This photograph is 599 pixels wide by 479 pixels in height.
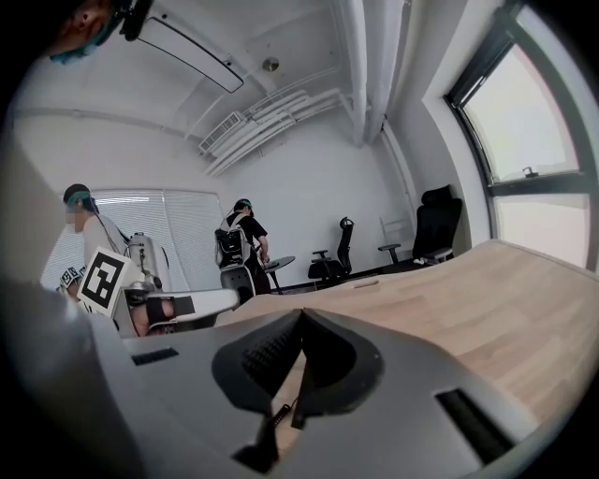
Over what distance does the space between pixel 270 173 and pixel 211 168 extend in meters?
1.097

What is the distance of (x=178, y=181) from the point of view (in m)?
1.785

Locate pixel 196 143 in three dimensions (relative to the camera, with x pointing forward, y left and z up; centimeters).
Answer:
(208.4, 208.1, 189.9)

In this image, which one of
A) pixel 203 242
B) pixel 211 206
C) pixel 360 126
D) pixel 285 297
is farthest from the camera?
pixel 211 206

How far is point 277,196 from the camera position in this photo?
91.87 inches

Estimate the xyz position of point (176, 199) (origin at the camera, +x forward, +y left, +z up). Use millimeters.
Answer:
(1745, 1958, 628)

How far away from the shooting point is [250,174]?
244.3cm

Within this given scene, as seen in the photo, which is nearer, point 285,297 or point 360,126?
point 285,297

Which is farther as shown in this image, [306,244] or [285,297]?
[306,244]

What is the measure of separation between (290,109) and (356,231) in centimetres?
204.3

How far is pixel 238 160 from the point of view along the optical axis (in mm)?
2506

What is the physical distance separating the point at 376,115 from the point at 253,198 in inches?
88.38

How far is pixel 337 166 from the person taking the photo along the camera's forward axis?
6.588 feet

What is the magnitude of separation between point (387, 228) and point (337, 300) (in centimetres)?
179.8

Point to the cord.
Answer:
(282, 412)

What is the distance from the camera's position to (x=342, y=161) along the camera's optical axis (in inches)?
77.74

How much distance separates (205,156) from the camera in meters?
2.270

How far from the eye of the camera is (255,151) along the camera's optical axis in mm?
2384
